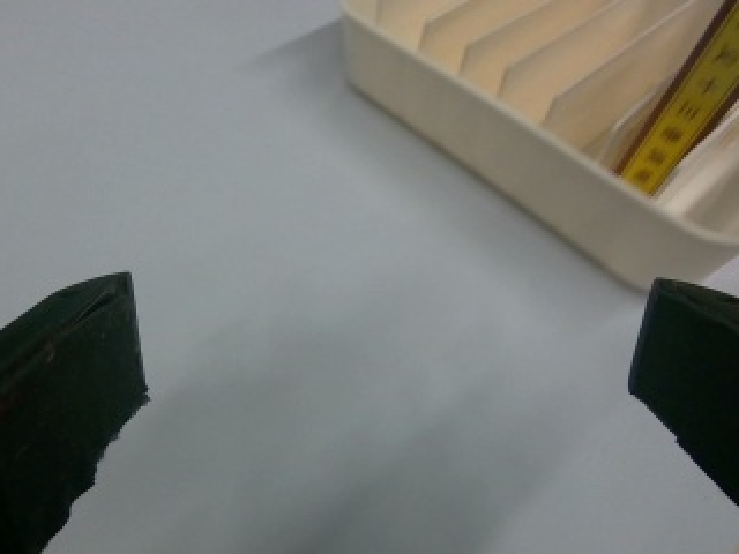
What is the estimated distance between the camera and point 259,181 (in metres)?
0.254

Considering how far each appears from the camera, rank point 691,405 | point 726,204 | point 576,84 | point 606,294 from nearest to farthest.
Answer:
point 691,405, point 576,84, point 606,294, point 726,204

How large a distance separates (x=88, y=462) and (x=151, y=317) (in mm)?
147

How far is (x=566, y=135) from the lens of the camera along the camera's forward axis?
22.8 centimetres

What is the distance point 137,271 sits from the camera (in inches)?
8.64

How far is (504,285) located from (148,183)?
0.181m

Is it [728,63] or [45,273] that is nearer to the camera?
[728,63]

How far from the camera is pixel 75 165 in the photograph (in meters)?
0.252

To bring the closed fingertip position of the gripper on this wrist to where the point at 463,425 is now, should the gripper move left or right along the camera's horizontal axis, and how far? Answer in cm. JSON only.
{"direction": "right", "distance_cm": 3.2}

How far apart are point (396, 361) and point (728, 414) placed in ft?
0.452

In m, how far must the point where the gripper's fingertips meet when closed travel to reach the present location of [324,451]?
0.091

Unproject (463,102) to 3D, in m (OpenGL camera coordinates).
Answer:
(0.042, 0.078, -0.227)

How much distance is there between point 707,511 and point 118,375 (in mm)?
202

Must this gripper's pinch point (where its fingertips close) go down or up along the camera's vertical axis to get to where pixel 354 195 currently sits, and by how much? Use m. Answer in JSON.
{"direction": "up", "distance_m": 0.049}

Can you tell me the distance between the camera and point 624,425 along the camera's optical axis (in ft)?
0.647

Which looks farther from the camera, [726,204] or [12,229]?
[726,204]

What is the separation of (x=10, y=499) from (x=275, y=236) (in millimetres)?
185

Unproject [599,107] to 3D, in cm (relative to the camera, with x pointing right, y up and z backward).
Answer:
(10.6, 7.8, -23.7)

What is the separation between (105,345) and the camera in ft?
0.243

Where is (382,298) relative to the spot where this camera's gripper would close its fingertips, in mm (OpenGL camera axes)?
(2, -2, -107)

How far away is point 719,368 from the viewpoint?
76 millimetres

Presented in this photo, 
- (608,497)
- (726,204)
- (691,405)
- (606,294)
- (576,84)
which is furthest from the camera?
(726,204)

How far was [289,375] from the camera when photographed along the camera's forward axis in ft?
0.650

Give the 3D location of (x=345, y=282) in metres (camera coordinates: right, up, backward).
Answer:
(-0.011, -0.003, -0.224)

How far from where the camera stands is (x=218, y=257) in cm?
22.7

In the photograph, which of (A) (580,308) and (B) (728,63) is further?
(A) (580,308)

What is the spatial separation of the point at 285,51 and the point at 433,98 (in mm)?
128
